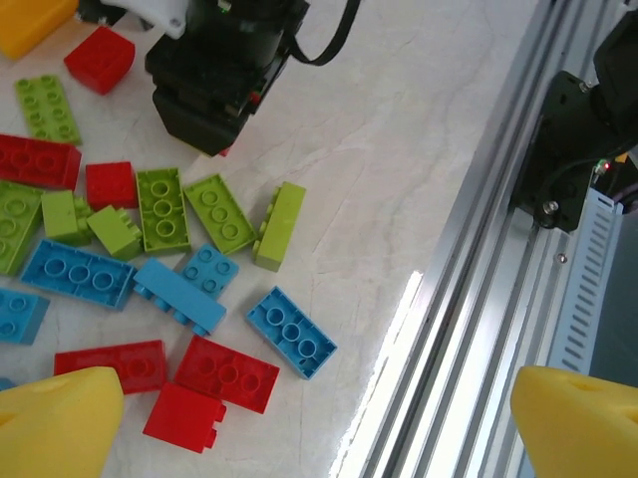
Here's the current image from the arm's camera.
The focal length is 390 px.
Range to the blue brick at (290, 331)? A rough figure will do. Approximately 287 millimetres.
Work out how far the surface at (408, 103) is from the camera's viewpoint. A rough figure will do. Approximately 399 millimetres.
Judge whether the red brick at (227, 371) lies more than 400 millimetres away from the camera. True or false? False.
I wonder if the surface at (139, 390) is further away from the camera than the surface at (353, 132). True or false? False.
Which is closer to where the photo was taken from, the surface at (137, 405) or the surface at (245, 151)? The surface at (137, 405).
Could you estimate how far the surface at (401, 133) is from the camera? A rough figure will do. Approximately 384 millimetres.
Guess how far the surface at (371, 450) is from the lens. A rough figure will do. Approximately 289 millimetres.
